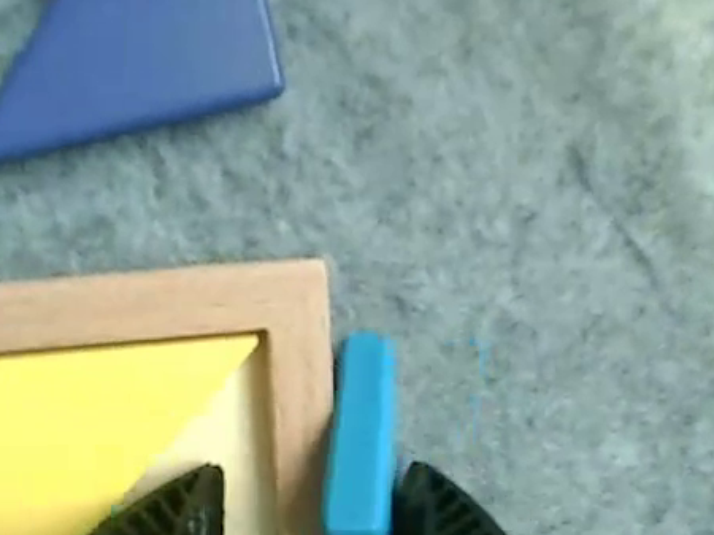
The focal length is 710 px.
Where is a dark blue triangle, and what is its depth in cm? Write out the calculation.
Pixel: (129, 51)
Opposite edges: (8, 73), (266, 13)
Apparent size = √((266 - 8)² + (73 - 13)²) = 265 px
Physical size ≈ 3.7 cm
Depth = focal length × physical size / apparent size = 710 × 3.7 / 265 = 9.9 cm
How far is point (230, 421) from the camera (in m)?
0.119
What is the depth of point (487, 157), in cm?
11.8
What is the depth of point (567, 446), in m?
0.129
